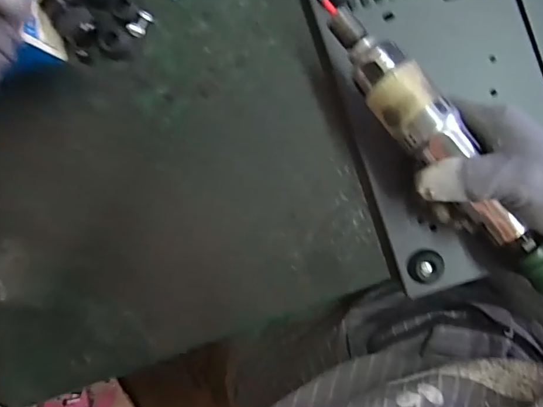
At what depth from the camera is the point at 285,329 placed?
47.2cm

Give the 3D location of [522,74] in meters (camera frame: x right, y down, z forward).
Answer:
(0.188, -0.097, 0.297)

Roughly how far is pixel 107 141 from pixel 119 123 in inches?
0.68

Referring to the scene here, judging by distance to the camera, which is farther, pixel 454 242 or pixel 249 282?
pixel 249 282

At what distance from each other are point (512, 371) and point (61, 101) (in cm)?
39.8

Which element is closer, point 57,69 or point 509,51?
point 509,51

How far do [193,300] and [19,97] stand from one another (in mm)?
207

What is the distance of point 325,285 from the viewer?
336 mm

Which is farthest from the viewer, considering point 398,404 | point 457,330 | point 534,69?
point 457,330

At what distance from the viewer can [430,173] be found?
0.777 feet

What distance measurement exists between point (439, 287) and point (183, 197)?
0.21m

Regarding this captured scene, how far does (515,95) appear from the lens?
297 millimetres

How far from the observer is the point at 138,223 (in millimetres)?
383

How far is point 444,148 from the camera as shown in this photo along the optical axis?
24.8cm

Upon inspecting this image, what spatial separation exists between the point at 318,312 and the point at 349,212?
165 mm

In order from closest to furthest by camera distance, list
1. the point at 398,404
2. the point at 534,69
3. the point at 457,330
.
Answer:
1. the point at 398,404
2. the point at 534,69
3. the point at 457,330

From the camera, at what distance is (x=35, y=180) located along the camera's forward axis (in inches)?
15.25

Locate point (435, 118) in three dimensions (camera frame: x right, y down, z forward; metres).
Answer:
(0.101, -0.052, 0.254)

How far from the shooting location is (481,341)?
0.35m

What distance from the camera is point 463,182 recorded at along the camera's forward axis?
223 millimetres

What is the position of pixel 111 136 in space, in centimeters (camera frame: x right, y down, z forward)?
(-12.2, -5.4, 37.9)

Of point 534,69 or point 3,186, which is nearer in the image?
point 534,69

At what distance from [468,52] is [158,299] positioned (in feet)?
1.02
